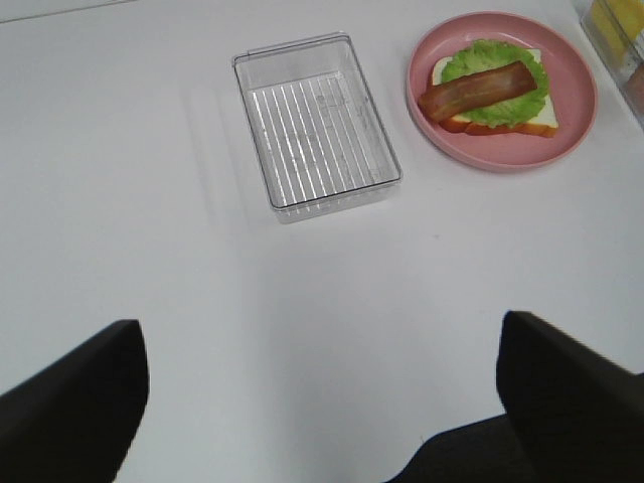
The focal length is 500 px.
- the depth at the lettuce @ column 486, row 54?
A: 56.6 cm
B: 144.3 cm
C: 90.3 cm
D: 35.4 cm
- A
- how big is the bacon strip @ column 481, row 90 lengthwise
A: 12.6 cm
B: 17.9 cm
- A
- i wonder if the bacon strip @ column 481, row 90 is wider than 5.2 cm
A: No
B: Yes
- A
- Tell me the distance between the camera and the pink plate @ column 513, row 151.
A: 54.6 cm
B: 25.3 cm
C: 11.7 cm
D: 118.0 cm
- A
